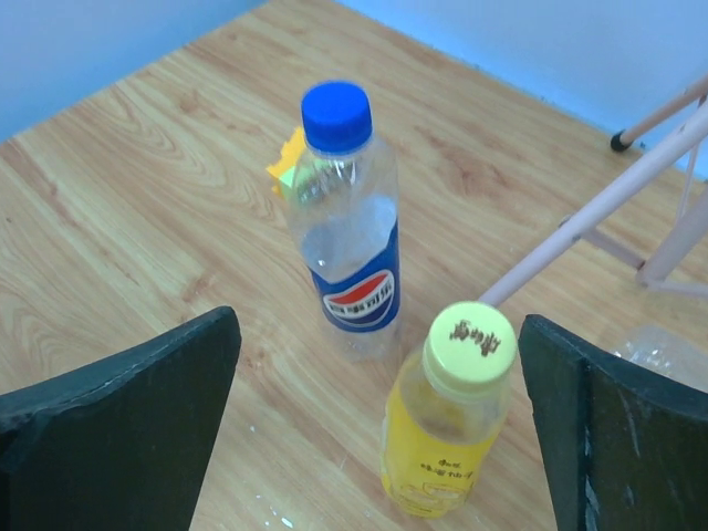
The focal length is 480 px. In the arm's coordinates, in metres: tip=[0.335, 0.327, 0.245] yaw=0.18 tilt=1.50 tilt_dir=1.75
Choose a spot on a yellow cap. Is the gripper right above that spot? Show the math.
Yellow cap: pixel (471, 345)
Where the gripper would land: (383, 393)
Gap right in the picture ≈ 0.031 m
Gap up in the picture ≈ -0.005 m (measured parallel to the ground, though from here the point appears above the landing spot)
Picture right, in the arm's axes = (cos(yaw), sin(yaw)) = (cos(0.18), sin(0.18)) = (0.984, 0.179)
Picture up, in the arm's axes = (-sin(yaw), cos(yaw)) = (-0.179, 0.984)
Move = gap right * picture right + gap up * picture up = 0.031 * (0.984, 0.179) + (-0.005) * (-0.179, 0.984) = (0.031, 0.001) m
New position = tip + move = (0.335, 0.327) + (0.031, 0.001) = (0.366, 0.328) m
Length of the move = sqrt(0.031^2 + 0.001^2) = 0.031 m
Lined up (within 0.02 m)? 0.031 >= 0.02, so no
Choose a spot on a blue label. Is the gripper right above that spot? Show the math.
Blue label: pixel (361, 299)
Where the gripper would land: (383, 393)
Gap right in the picture ≈ -0.017 m
Gap up in the picture ≈ 0.076 m
Picture right, in the arm's axes = (cos(yaw), sin(yaw)) = (cos(0.18), sin(0.18)) = (0.984, 0.179)
Picture up, in the arm's axes = (-sin(yaw), cos(yaw)) = (-0.179, 0.984)
Move = gap right * picture right + gap up * picture up = -0.017 * (0.984, 0.179) + 0.076 * (-0.179, 0.984) = (-0.030, 0.072) m
New position = tip + move = (0.335, 0.327) + (-0.030, 0.072) = (0.305, 0.399) m
Length of the move = sqrt((-0.030)^2 + 0.072^2) = 0.078 m
Lined up (within 0.02 m)? 0.078 >= 0.02, so no
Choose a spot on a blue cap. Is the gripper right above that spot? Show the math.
Blue cap: pixel (334, 105)
Where the gripper would land: (383, 393)
Gap right in the picture ≈ -0.021 m
Gap up in the picture ≈ 0.099 m
Picture right, in the arm's axes = (cos(yaw), sin(yaw)) = (cos(0.18), sin(0.18)) = (0.984, 0.179)
Picture up, in the arm's axes = (-sin(yaw), cos(yaw)) = (-0.179, 0.984)
Move = gap right * picture right + gap up * picture up = -0.021 * (0.984, 0.179) + 0.099 * (-0.179, 0.984) = (-0.038, 0.094) m
New position = tip + move = (0.335, 0.327) + (-0.038, 0.094) = (0.297, 0.421) m
Length of the move = sqrt((-0.038)^2 + 0.094^2) = 0.101 m
Lined up (within 0.02 m)? 0.101 >= 0.02, so no
